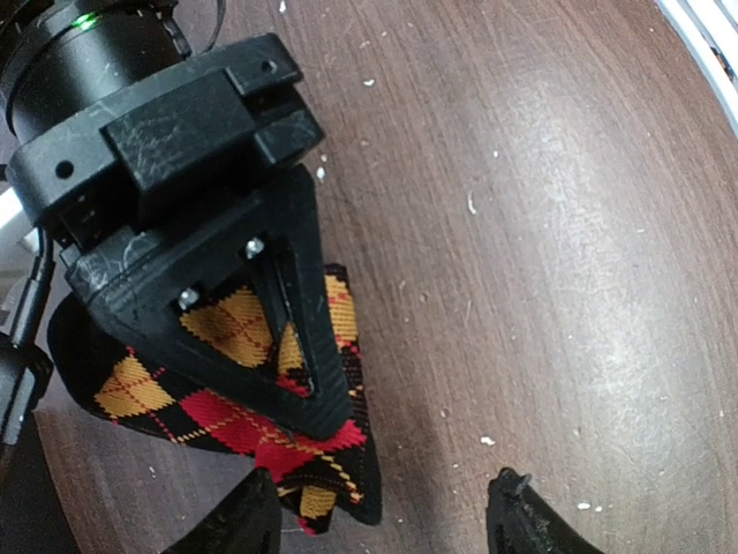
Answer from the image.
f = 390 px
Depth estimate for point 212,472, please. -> 0.152 metres or so.
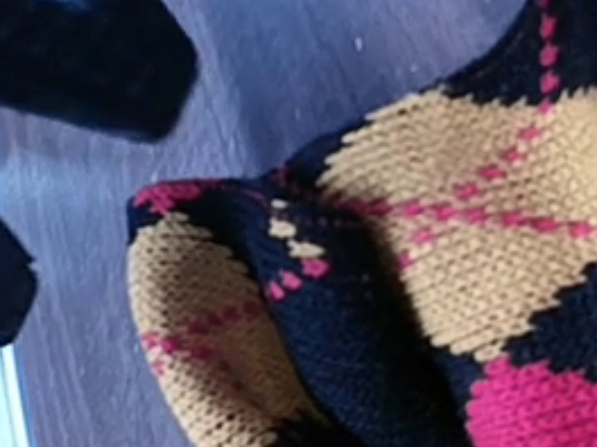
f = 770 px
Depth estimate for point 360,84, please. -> 0.114 metres or so.
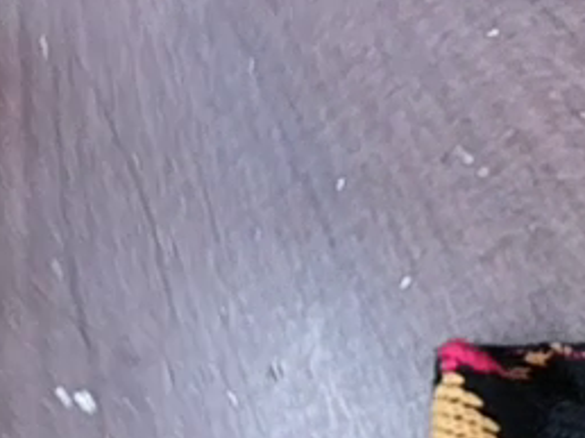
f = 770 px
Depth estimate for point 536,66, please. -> 0.117 metres or so.
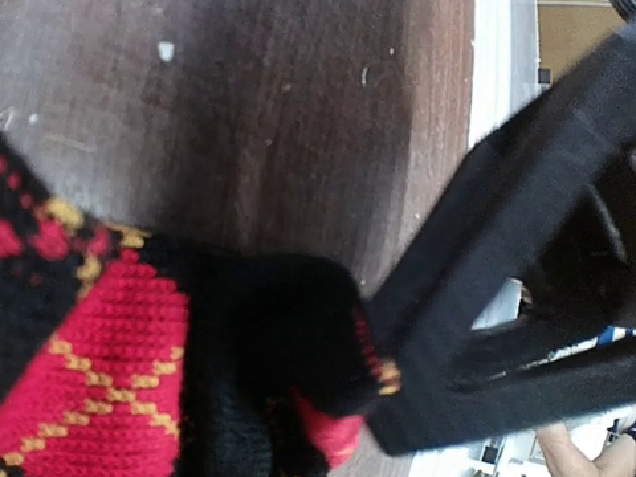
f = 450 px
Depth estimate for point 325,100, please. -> 0.101 metres or so.
